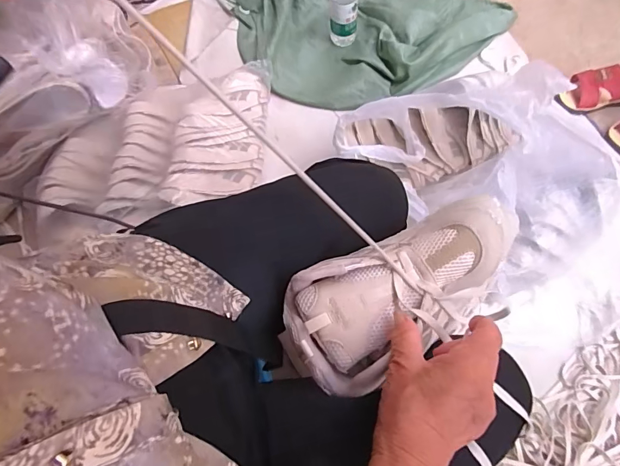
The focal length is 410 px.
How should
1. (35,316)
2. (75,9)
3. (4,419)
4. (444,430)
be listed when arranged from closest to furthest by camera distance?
(4,419) → (35,316) → (444,430) → (75,9)

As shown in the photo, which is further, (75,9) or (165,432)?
(75,9)

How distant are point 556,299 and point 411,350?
24.11 inches

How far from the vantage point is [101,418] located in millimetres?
186

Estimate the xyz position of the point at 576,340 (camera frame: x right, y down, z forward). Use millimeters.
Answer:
(497, 199, 760)

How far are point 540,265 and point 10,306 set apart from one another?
66.5cm

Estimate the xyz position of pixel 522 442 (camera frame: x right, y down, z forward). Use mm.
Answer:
(358, 351, 689)

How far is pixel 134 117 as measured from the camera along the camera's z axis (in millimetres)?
751

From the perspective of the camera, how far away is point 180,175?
2.326 ft

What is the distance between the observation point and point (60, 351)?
19.9cm

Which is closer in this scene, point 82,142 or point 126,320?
point 126,320

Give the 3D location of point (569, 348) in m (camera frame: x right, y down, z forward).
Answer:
(0.481, 0.213, 0.758)

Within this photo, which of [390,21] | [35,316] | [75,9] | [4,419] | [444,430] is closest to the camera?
[4,419]

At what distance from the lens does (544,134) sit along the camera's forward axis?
0.559 metres

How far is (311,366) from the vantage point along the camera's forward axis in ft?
1.180

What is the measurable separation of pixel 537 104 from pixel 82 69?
2.533ft

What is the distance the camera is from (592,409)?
2.356 ft

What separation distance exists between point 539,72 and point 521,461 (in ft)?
1.976

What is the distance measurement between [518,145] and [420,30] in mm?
530

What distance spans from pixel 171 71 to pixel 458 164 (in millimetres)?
728

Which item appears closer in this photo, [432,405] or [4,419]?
[4,419]

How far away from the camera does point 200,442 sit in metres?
0.265

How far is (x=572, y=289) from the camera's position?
2.553 ft
